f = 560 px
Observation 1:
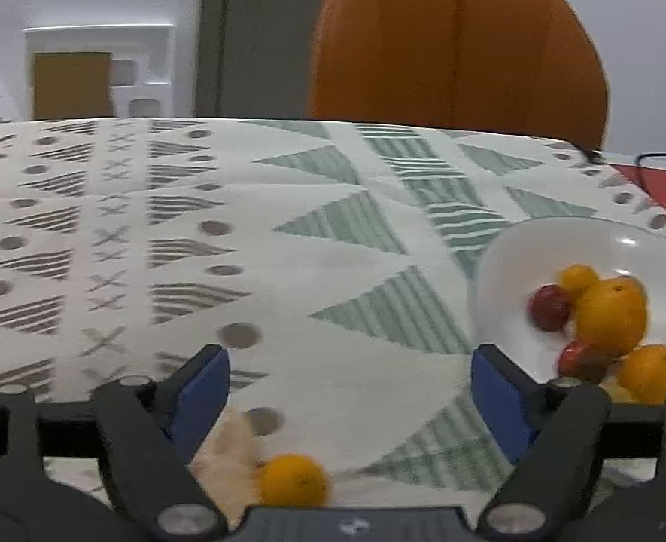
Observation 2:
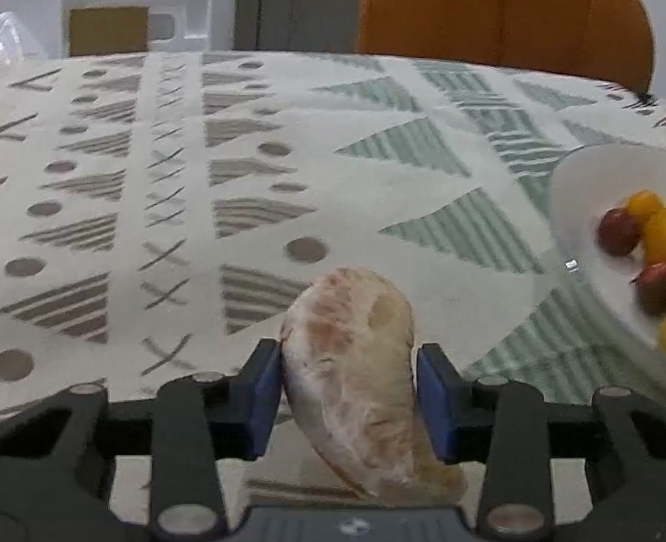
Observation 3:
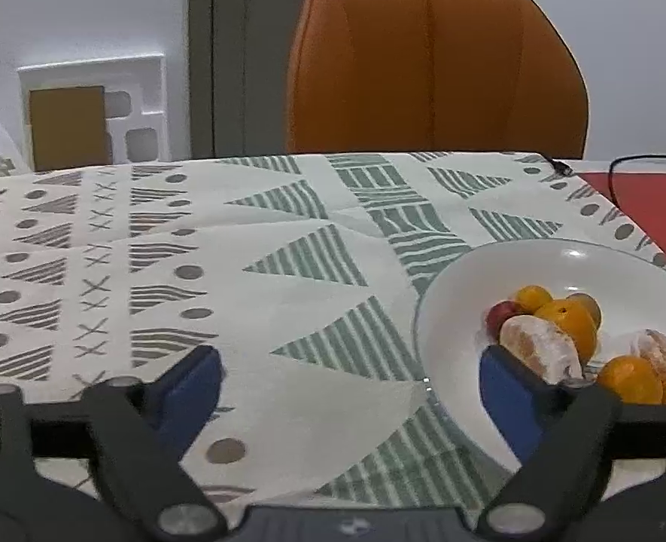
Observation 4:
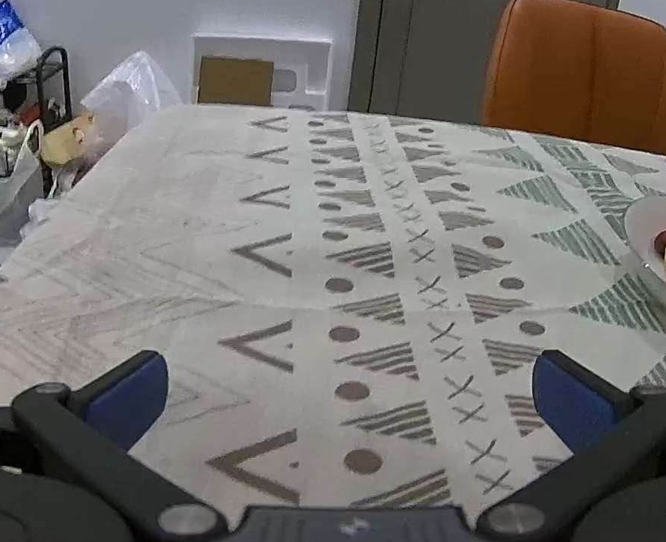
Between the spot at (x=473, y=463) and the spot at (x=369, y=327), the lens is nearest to the spot at (x=473, y=463).
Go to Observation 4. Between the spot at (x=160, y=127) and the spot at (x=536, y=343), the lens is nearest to the spot at (x=536, y=343).
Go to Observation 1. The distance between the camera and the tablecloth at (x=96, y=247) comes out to 0.298 meters.
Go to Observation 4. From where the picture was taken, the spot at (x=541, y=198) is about 0.502 meters away.
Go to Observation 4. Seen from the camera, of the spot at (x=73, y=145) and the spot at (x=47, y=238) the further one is the spot at (x=73, y=145).
